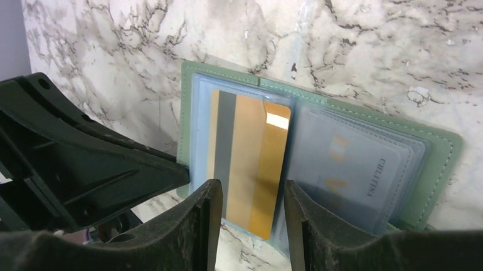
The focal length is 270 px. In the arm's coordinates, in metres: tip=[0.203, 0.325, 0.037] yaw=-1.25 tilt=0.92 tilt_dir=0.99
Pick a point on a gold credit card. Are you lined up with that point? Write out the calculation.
Gold credit card: at (248, 134)
Where the gripper would land if it went straight down: (267, 180)
Offset right in the image ≈ -0.012 m
Offset up in the image ≈ 0.026 m
Image right, in the arm's axes = (cos(yaw), sin(yaw)) = (cos(-1.25), sin(-1.25)) = (0.315, -0.949)
Image up, in the arm's axes = (-sin(yaw), cos(yaw)) = (0.949, 0.315)
Move = offset right * image right + offset up * image up = -0.012 * (0.315, -0.949) + 0.026 * (0.949, 0.315) = (0.021, 0.020) m
Goal = tip + move = (0.203, 0.325) + (0.021, 0.020) = (0.224, 0.345) m
Length of the move = sqrt(0.021^2 + 0.020^2) = 0.029 m
Lined up (within 0.02 m)? 0.029 >= 0.02, so no
